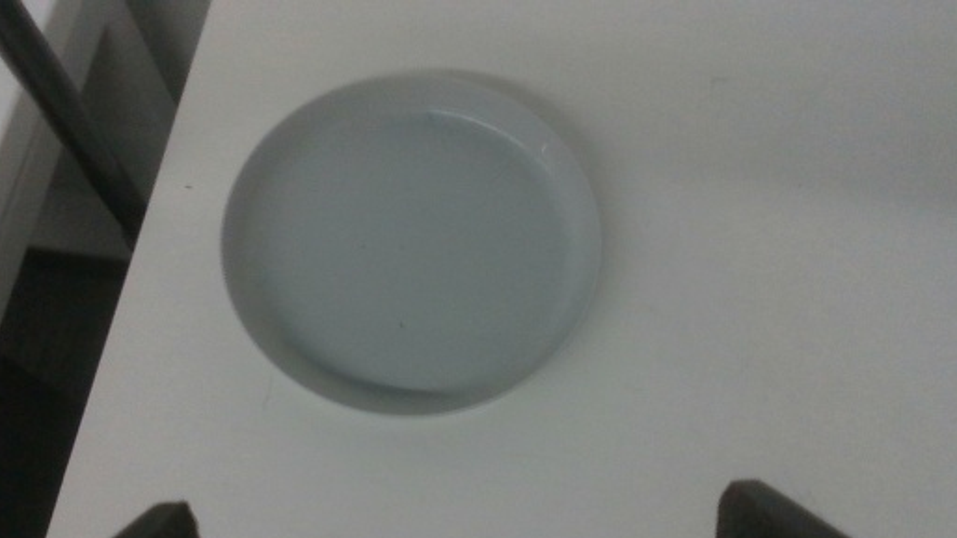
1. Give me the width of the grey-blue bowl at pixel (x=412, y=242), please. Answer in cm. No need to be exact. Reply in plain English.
I'd say 18 centimeters.
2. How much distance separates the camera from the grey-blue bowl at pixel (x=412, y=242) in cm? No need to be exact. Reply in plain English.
Somewhere near 42 centimeters.
